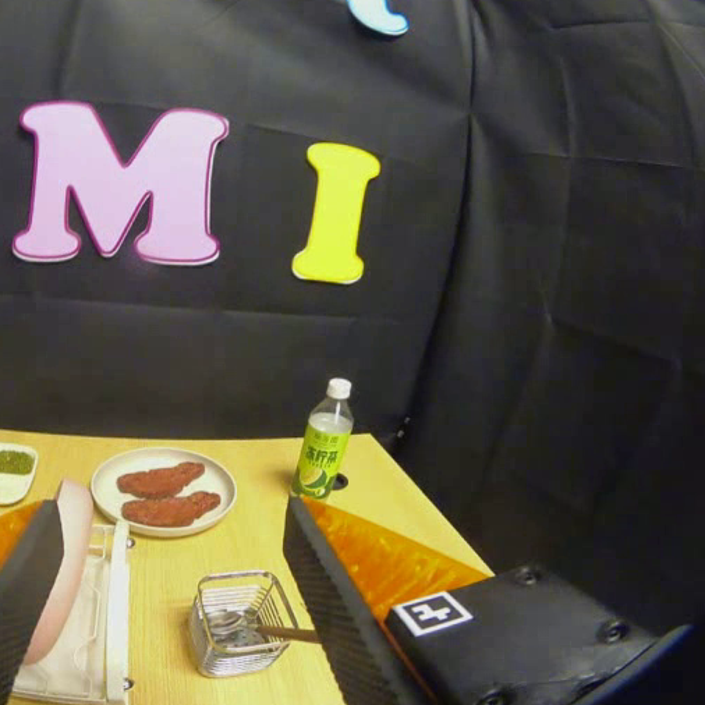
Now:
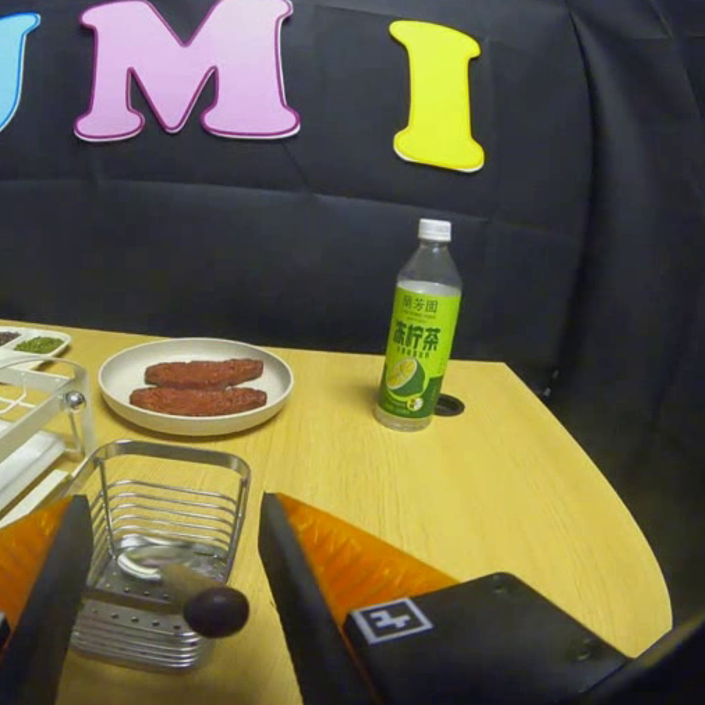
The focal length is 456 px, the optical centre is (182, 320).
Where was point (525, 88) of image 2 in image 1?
[409, 200]
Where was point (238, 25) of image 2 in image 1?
[177, 147]
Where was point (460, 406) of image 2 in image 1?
[345, 480]
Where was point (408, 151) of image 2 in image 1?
[303, 270]
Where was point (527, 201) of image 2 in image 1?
[390, 299]
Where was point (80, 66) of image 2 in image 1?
[17, 170]
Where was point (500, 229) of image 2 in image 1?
[366, 325]
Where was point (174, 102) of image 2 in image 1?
[110, 226]
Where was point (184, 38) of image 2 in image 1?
[124, 157]
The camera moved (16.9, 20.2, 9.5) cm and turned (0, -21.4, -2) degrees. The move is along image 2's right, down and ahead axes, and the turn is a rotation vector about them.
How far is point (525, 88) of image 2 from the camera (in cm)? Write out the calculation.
In image 1: (409, 200)
Lens distortion: too large to triangulate
Depth ≈ 51.2 cm
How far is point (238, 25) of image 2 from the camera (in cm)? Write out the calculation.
In image 1: (177, 147)
Lens distortion: too large to triangulate
Depth ≈ 56.4 cm
